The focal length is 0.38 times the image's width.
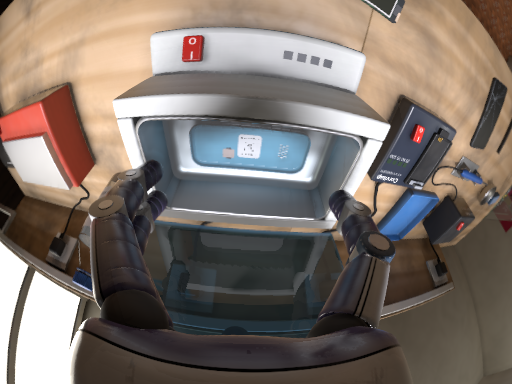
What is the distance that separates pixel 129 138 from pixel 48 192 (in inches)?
20.88

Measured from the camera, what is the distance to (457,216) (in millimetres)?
256

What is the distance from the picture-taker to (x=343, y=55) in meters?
0.118

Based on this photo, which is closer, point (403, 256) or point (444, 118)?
point (444, 118)

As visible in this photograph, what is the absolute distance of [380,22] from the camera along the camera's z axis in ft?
0.378

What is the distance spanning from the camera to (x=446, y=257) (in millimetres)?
1618

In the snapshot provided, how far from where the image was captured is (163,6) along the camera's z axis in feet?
0.368

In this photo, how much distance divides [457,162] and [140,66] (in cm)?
54.2

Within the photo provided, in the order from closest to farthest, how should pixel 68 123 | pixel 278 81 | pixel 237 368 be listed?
pixel 237 368 < pixel 278 81 < pixel 68 123

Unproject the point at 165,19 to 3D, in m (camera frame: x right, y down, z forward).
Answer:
(-0.091, -0.173, 0.124)

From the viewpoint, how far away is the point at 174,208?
0.544ft

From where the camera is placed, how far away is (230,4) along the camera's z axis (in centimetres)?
11.9

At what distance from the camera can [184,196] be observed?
17.6 cm

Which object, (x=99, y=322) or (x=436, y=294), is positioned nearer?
(x=99, y=322)

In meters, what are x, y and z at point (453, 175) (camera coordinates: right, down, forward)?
(0.412, -0.034, 0.252)

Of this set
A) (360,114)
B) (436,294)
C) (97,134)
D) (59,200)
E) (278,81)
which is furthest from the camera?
(59,200)

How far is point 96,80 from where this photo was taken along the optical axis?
0.158 meters

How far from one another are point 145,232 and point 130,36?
0.208 metres

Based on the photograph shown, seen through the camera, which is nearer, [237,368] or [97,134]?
[237,368]

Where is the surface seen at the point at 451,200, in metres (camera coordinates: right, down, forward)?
(0.444, 0.019, 0.279)

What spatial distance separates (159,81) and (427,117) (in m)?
0.285

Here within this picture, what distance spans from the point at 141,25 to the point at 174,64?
0.284 feet

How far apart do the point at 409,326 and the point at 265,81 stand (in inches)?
84.87
